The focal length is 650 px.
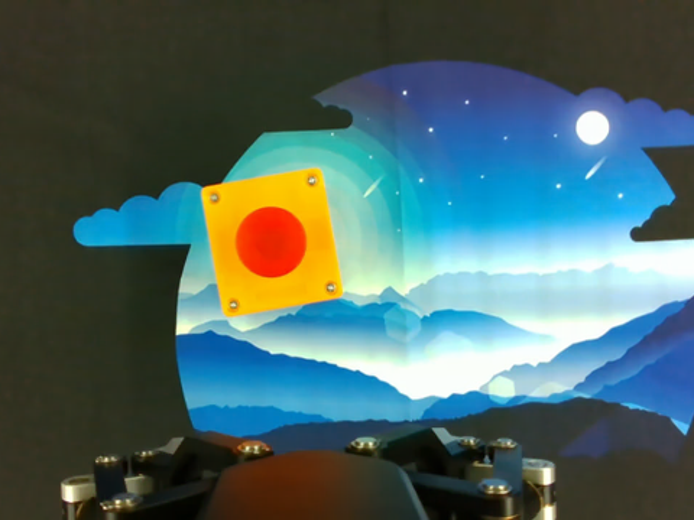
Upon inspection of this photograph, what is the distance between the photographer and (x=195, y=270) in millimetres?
427

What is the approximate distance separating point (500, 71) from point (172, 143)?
0.726 feet

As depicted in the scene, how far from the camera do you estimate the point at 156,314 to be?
16.74 inches

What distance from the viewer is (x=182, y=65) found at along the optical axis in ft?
1.400

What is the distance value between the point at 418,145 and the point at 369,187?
0.043 meters

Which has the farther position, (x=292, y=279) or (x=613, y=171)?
(x=613, y=171)

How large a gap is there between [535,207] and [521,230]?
0.059 ft

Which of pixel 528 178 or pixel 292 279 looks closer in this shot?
pixel 292 279

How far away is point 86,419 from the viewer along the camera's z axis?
423 millimetres

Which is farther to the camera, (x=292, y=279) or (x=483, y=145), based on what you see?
(x=483, y=145)

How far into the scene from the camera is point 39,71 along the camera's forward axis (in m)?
0.420

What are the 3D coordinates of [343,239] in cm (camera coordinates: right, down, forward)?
(-0.2, -1.4, 43.2)

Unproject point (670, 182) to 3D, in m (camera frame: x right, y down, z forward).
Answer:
(0.213, -0.051, 0.446)

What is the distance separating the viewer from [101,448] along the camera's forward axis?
0.423 m

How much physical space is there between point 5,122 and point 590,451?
0.443 meters

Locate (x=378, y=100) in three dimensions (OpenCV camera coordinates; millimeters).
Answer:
(20, -105, 434)

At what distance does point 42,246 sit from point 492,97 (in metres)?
0.311

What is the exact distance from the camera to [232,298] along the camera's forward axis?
0.369 m

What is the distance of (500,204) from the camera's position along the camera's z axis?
1.439ft

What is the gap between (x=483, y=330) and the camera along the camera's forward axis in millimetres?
438

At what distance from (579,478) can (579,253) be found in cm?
15.0
